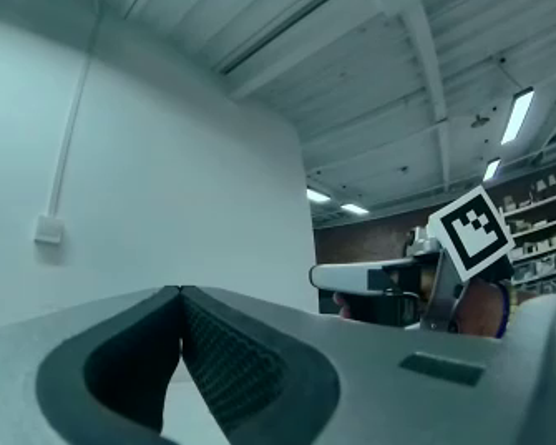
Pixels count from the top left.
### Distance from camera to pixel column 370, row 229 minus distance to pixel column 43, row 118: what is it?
5.45 meters

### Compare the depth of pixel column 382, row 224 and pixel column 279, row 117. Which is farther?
Pixel column 382, row 224

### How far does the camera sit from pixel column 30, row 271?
0.56 meters

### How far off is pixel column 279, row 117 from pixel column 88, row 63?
1.74 meters

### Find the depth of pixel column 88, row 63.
0.75 meters

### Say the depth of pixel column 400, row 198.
5.98 meters

